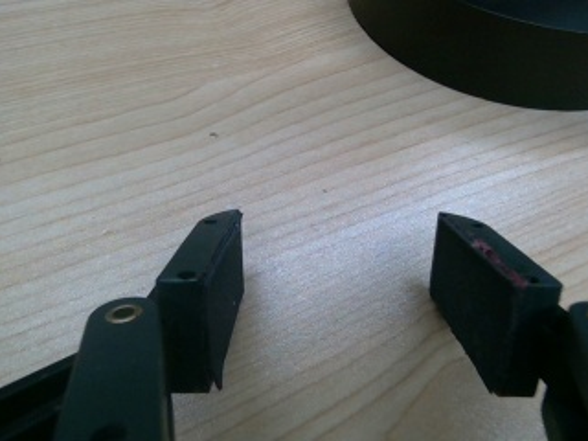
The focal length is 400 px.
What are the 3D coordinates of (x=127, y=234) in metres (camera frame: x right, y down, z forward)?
(-0.049, 0.004, 0.117)

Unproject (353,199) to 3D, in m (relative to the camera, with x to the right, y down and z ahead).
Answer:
(0.018, -0.007, 0.123)

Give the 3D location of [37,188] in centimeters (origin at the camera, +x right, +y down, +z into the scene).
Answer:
(-8.0, -1.0, 12.6)

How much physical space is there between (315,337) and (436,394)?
0.032 m

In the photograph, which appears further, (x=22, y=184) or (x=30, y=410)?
(x=22, y=184)

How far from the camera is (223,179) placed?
12.7 centimetres

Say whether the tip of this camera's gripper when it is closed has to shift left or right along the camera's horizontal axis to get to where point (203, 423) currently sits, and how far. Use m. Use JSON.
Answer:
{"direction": "left", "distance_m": 0.032}

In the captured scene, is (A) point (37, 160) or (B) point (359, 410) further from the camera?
(A) point (37, 160)

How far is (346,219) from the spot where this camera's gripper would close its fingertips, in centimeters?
1.1

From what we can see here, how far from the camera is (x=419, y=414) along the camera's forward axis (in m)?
0.092

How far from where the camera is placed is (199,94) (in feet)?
0.481

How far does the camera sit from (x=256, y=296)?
0.351 feet

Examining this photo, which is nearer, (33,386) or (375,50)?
(33,386)

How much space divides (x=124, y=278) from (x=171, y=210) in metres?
0.024

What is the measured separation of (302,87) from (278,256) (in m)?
0.070

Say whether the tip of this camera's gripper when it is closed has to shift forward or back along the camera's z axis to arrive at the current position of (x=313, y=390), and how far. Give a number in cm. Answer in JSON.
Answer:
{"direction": "back", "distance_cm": 1.8}

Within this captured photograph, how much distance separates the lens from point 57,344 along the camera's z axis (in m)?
0.101

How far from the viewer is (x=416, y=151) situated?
13.2 cm

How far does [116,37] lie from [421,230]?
143 millimetres

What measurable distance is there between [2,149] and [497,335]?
0.154 m

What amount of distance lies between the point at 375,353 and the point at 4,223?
113mm

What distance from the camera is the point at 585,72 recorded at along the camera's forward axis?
0.127m

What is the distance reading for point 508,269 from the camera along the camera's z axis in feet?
0.226

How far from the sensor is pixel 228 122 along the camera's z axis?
13.9 centimetres

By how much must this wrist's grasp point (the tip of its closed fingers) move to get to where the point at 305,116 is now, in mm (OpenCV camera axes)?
(-7, -44, 27)

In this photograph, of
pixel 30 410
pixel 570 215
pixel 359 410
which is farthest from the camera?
pixel 570 215

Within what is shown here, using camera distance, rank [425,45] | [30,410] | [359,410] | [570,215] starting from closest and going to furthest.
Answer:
[30,410], [359,410], [570,215], [425,45]
